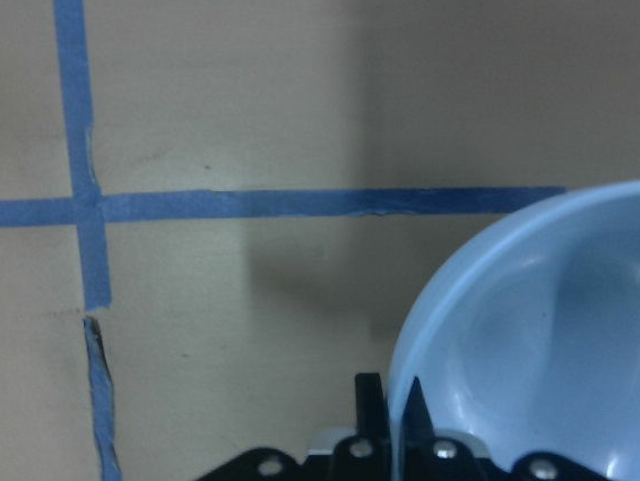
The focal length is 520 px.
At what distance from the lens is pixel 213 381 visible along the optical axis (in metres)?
0.220

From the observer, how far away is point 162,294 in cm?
21.3

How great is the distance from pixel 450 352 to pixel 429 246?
0.043 metres

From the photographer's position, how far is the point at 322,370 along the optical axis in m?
0.221

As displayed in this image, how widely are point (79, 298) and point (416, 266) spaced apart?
13.6 centimetres

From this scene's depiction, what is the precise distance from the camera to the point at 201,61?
7.77 inches

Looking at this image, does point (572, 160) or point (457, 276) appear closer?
point (457, 276)

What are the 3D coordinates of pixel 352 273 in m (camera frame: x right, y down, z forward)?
(0.013, 0.013, 0.213)

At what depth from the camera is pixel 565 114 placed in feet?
0.673

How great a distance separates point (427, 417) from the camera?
13.4cm

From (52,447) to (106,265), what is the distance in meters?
0.084

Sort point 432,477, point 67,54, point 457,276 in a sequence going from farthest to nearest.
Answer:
1. point 67,54
2. point 457,276
3. point 432,477

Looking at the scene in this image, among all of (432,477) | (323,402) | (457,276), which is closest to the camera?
(432,477)

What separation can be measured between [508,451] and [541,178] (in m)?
0.107

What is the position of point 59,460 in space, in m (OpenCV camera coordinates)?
(-0.111, 0.093, 0.225)

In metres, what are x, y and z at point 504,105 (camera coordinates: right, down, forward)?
(0.072, -0.053, 0.204)

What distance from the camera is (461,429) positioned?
196mm

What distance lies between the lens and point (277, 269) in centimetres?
21.2

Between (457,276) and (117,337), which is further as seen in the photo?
(117,337)

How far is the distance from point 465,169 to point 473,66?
39 millimetres

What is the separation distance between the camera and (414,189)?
0.208 metres

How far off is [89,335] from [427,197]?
0.147 meters

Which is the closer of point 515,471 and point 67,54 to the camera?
point 515,471
